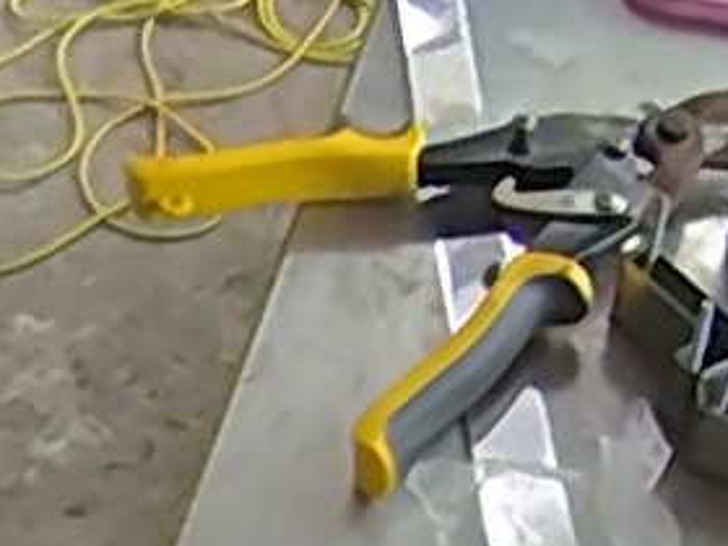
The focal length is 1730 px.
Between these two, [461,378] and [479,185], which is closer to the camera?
[461,378]

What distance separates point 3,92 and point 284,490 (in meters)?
1.446

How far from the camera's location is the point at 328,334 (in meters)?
0.567

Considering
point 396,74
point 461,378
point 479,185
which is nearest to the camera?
point 461,378

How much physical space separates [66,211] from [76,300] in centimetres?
13.1

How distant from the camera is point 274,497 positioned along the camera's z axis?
51.5 centimetres

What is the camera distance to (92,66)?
6.285 ft

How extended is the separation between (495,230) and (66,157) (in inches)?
49.78

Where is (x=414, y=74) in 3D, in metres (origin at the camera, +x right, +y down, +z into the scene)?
(0.020, -0.077, 0.677)

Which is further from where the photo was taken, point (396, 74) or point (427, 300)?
point (396, 74)

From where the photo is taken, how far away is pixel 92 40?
6.383 feet

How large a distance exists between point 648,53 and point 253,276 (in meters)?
1.010

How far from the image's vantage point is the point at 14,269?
164.3 cm

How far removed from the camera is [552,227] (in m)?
0.598

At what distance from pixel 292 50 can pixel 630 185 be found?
139.4cm

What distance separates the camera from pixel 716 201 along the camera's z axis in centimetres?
61.9

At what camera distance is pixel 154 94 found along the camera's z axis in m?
1.862

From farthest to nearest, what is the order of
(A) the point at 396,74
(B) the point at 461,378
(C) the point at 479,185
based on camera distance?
(A) the point at 396,74
(C) the point at 479,185
(B) the point at 461,378

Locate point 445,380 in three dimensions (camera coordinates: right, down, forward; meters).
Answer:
(0.025, 0.034, 0.535)

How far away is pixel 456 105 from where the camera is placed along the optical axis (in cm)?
66.2

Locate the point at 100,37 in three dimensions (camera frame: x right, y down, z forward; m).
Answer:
(-0.294, -0.262, 1.945)

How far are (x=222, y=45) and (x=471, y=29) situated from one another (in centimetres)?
133.0
